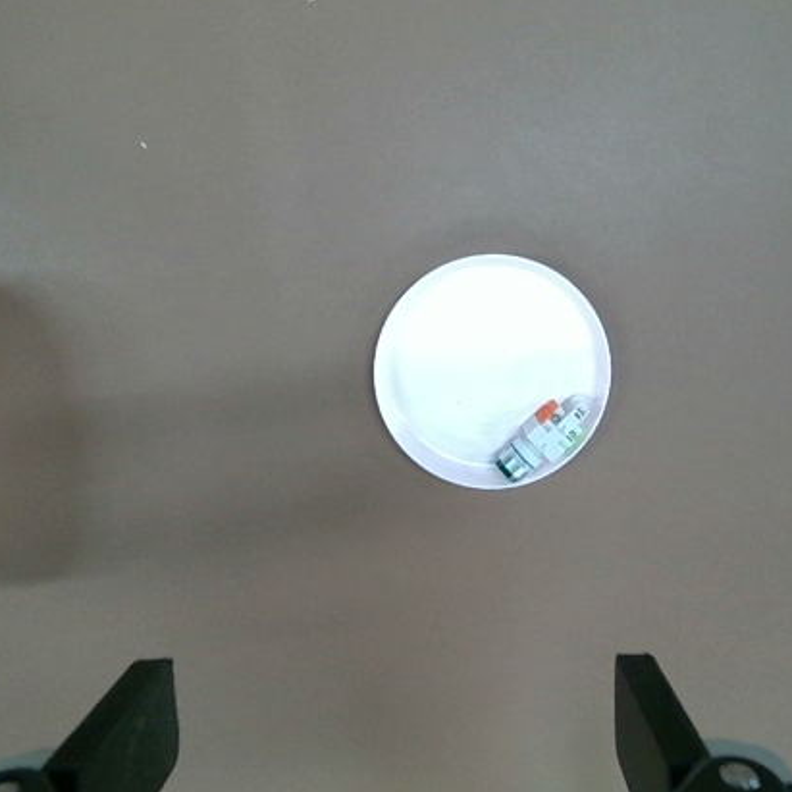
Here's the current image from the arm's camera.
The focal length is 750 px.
Query: pointing line of jaws within 2 cm of the pink plate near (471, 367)
Result: Nope.
Query: Along the approach direction, how far must the gripper still advance to reach the pink plate? No need to be exact. Use a full sentence.
Result: The forward distance from the fingertips along the tool axis to the pink plate is 44 cm.
